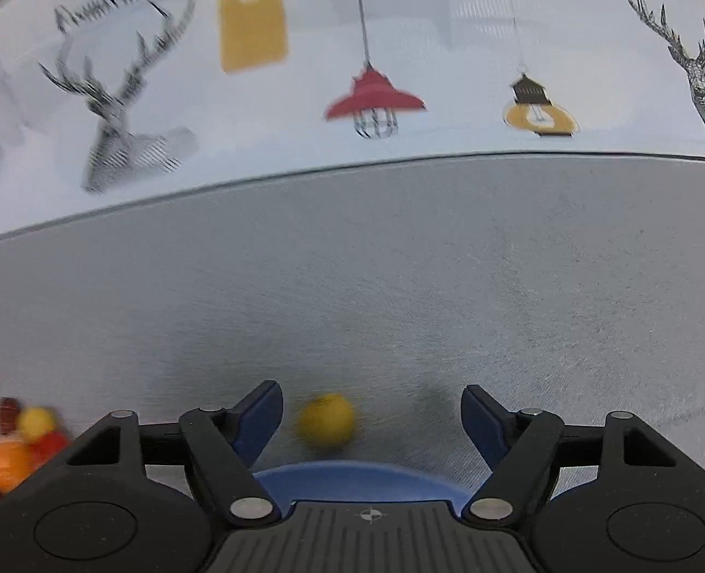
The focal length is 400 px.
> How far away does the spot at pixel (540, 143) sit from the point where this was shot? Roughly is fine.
28 centimeters
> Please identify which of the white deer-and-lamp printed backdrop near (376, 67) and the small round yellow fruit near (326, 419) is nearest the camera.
the small round yellow fruit
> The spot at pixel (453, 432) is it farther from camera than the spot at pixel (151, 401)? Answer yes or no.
no
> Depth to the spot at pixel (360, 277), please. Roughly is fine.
23 centimeters
